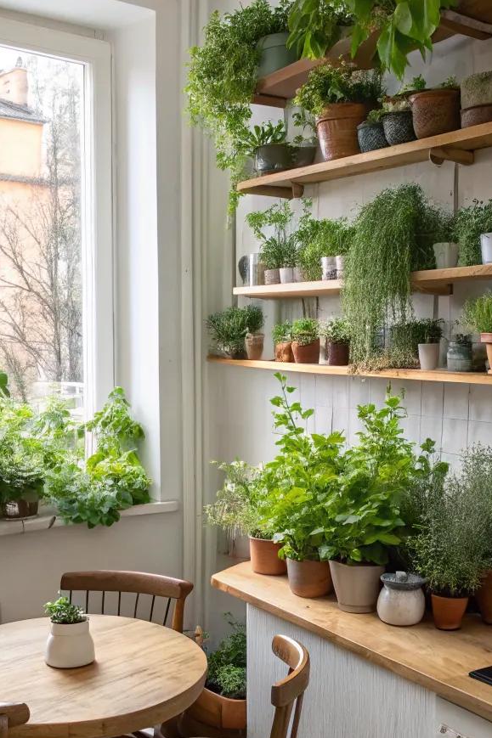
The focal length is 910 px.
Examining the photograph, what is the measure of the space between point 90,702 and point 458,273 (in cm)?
141

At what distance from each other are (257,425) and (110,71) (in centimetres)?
147

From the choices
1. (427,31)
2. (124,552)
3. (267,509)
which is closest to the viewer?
(427,31)

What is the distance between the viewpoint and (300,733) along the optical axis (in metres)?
2.50

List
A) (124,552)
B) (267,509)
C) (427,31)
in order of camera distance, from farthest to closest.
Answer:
(124,552)
(267,509)
(427,31)

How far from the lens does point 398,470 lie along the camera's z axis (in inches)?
99.8

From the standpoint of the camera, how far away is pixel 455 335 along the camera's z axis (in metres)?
2.53

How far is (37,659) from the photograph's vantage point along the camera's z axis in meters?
2.33

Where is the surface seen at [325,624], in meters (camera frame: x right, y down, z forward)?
(0.21, 0.67, 2.34)

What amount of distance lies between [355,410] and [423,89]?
0.97 m

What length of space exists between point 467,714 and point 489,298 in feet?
3.35

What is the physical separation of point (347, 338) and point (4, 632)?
1.35 metres

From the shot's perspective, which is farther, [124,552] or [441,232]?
[124,552]

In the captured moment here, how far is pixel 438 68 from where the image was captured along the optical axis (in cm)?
268

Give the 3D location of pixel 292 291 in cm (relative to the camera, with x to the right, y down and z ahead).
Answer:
(15, -24, 296)

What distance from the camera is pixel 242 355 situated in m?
3.39

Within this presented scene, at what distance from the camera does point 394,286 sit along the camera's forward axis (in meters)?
2.54

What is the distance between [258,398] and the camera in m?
3.40

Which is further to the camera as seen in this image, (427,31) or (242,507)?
(242,507)

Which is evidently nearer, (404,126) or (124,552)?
(404,126)

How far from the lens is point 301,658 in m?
2.12

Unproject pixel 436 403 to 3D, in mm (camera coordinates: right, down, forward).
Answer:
(561, 106, 2707)

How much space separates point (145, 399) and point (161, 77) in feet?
3.86
